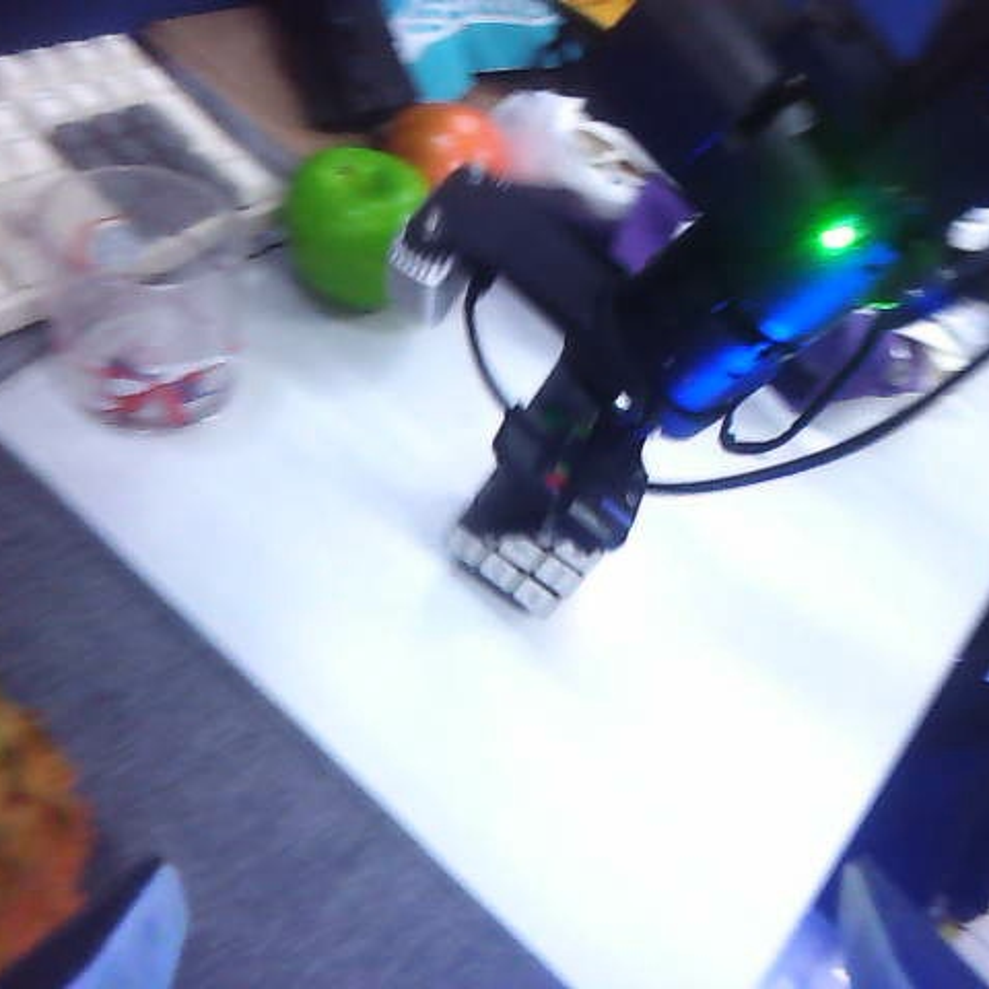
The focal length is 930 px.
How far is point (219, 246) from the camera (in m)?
0.416
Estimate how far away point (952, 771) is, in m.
1.033
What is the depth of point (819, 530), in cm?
52.0
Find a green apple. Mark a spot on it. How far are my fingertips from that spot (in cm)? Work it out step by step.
Where the fingertips would meet: pixel (505, 872), depth ≈ 9.5 cm
Green apple: pixel (353, 196), depth ≈ 47.0 cm
Ahead = object depth − fingertip depth = 47.0 − 9.5 = 37.5 cm
Right of the fingertips ≈ -11.3 cm
Down from the fingertips ≈ -18.8 cm
Straight-line distance = √(ahead² + right² + down²) = √(37.5² + (-11.3)² + (-18.8)²) = 43.4 cm
